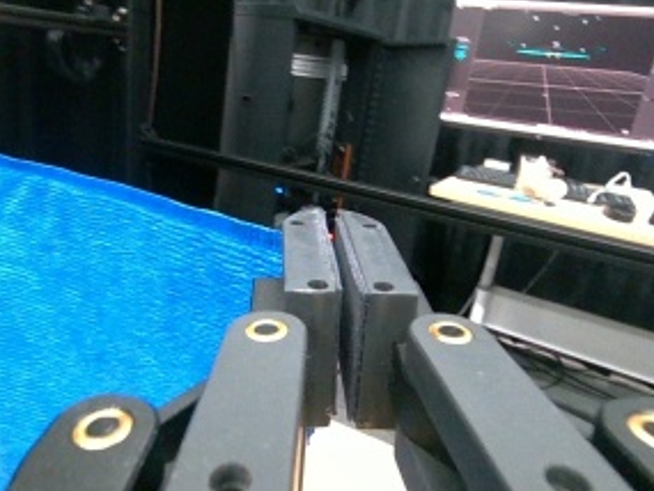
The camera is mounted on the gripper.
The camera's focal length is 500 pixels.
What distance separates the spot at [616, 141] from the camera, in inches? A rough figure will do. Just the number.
55
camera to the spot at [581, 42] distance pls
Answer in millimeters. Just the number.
1369
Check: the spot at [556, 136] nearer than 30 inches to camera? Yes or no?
No
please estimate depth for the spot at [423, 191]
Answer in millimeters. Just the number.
1533
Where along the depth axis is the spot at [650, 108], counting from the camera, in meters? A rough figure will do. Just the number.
1.36
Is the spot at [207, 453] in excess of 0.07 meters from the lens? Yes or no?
No
